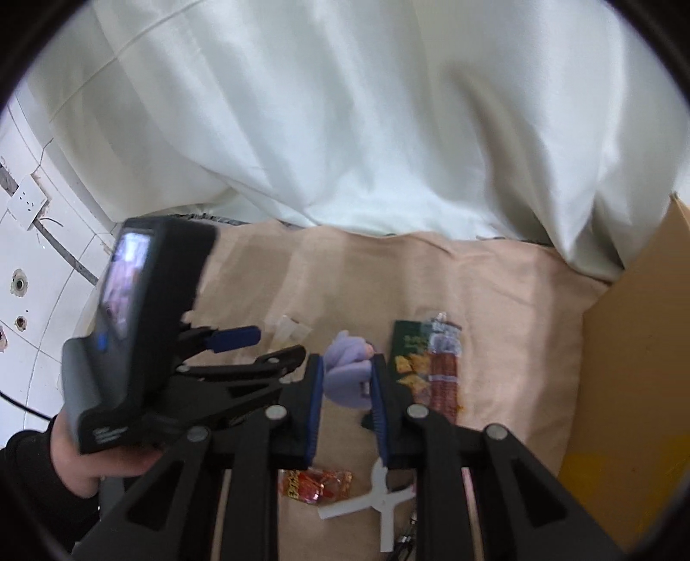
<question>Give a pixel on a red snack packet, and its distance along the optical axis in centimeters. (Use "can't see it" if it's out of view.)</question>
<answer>[315, 486], 15.3cm</answer>
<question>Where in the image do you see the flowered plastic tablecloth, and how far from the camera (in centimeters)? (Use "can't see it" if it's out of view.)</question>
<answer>can't see it</answer>
